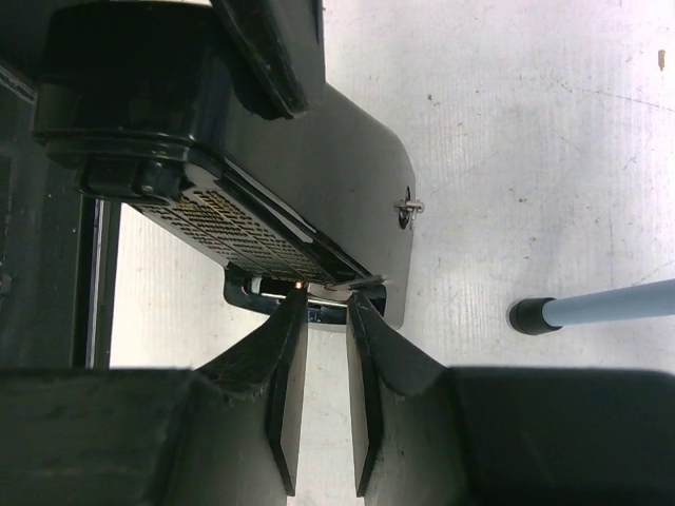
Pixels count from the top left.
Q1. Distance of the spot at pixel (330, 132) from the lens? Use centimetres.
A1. Around 11.7 centimetres

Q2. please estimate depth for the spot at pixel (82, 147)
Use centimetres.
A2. Around 7.0 centimetres

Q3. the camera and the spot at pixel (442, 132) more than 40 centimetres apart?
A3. No

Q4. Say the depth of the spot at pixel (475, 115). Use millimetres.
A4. Around 253 millimetres

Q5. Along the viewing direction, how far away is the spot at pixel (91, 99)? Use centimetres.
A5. Around 6.9 centimetres

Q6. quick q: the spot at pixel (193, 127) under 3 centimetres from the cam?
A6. No

